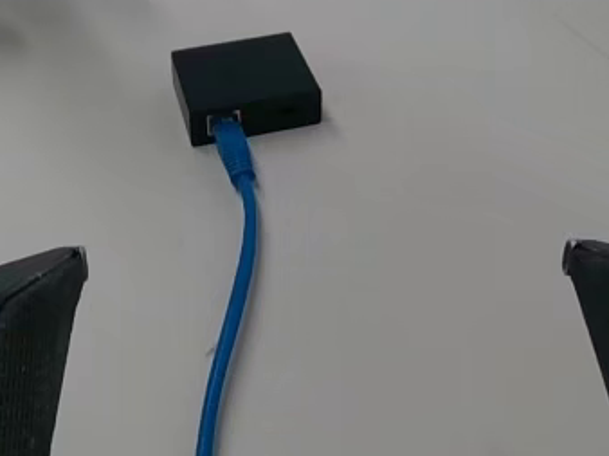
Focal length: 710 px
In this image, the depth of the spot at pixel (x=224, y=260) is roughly 24.7 cm.
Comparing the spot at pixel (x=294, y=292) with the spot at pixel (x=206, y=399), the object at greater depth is the spot at pixel (x=294, y=292).
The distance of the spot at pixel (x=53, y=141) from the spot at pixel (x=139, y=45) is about 7.1 cm.
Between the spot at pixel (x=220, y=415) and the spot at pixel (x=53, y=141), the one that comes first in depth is the spot at pixel (x=220, y=415).
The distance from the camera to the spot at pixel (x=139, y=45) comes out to 32.8 cm.
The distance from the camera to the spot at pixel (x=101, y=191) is 26.7 cm.
